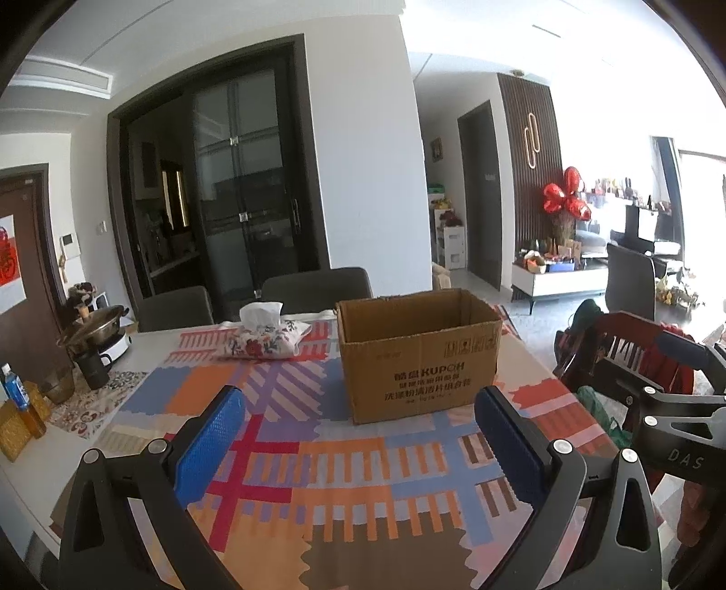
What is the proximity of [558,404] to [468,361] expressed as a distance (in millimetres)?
196

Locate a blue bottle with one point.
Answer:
[16, 388]

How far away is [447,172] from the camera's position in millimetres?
3663

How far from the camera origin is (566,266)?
2007mm

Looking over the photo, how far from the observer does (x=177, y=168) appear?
9.500 ft

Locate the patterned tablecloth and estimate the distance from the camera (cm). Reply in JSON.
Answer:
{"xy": [282, 454], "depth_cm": 35.9}

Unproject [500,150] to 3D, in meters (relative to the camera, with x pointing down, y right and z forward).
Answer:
(-1.555, 1.384, 2.171)

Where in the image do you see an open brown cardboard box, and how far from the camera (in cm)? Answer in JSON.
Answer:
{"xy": [420, 358], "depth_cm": 36.2}

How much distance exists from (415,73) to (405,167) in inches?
66.30

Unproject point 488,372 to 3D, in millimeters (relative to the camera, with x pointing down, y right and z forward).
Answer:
(98, 197, 386)

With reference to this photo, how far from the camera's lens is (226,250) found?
63.71 inches

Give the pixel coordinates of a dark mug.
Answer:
(93,370)

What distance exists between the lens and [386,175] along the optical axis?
1407 mm

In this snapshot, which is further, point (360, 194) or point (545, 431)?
point (360, 194)

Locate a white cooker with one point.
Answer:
(115, 349)

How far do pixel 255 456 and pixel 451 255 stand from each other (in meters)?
3.722

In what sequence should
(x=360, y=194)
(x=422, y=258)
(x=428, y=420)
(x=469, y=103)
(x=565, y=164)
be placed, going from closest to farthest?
(x=428, y=420) < (x=360, y=194) < (x=422, y=258) < (x=565, y=164) < (x=469, y=103)

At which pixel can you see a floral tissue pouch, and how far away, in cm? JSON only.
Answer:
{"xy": [266, 338], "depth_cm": 60.3}

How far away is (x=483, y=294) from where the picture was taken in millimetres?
2784

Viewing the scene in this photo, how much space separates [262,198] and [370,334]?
137.2 cm

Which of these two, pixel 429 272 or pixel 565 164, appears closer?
pixel 429 272

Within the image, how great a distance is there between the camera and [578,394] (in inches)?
18.75

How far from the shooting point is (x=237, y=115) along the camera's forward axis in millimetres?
1291
